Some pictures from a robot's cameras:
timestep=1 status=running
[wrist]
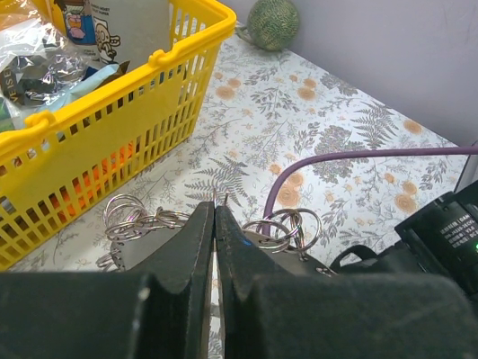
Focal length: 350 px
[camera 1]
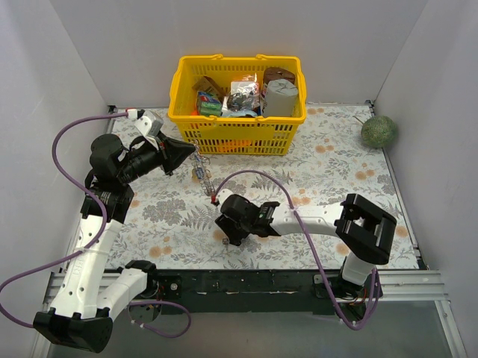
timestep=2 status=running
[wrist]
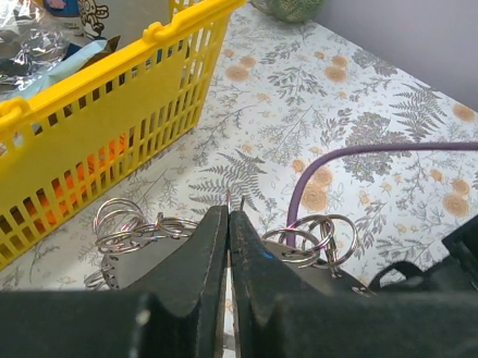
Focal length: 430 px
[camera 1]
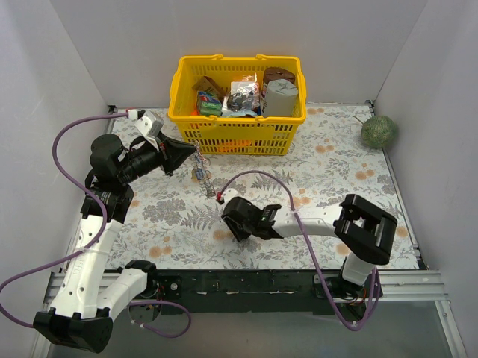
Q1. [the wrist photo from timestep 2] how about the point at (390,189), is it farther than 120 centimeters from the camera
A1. No.

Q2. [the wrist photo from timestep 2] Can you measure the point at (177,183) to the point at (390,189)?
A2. 31.2 centimeters.

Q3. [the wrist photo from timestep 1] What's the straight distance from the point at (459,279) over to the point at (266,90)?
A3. 55.9 centimeters.

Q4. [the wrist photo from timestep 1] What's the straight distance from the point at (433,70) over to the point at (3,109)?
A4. 77.9 centimeters.

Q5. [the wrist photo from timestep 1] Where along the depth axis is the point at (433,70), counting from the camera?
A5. 74.1 centimeters.

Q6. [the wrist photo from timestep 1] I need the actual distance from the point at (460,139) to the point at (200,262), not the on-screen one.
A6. 87.6 centimeters.

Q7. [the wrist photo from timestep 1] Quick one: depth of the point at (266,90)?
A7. 76.1 centimeters.

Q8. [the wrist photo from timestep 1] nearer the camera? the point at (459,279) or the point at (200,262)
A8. The point at (200,262).

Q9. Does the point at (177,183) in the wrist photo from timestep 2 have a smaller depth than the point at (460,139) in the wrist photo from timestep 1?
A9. Yes.

